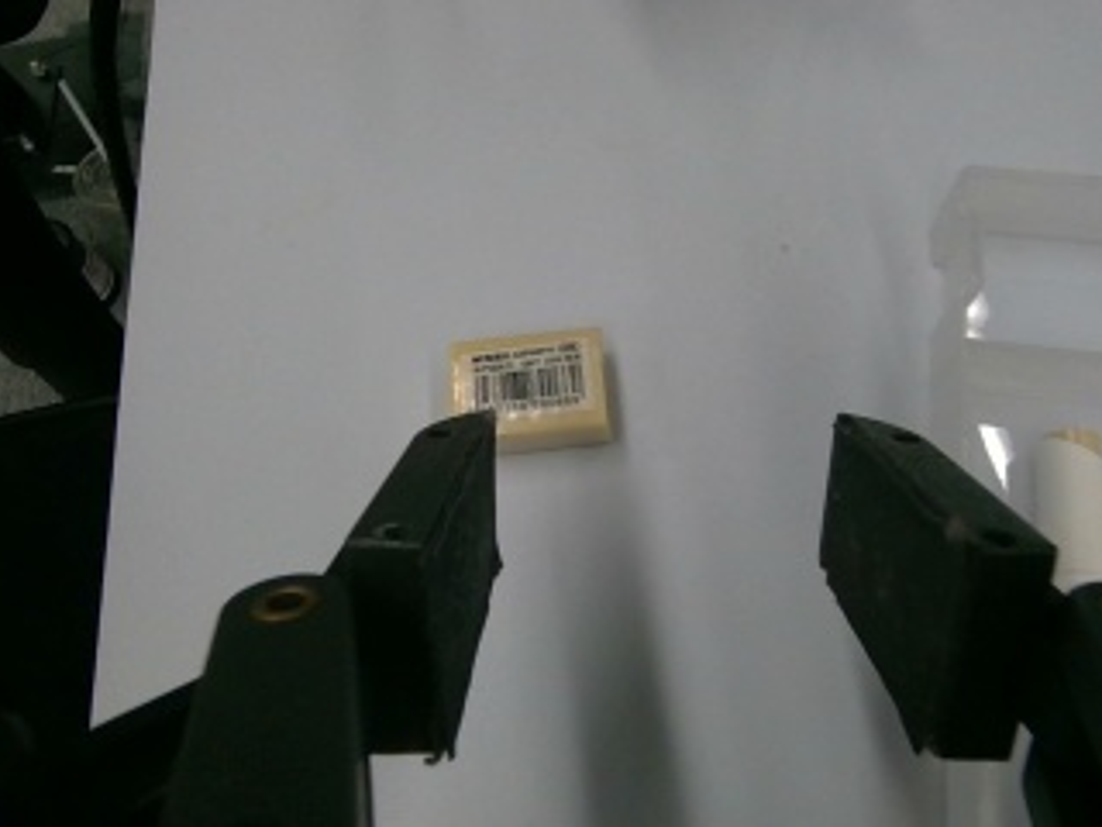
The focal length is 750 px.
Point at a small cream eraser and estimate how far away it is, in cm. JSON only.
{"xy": [532, 377], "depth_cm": 15.5}
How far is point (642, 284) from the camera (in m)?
0.176
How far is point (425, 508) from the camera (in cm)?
7.8
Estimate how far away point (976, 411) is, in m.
0.159
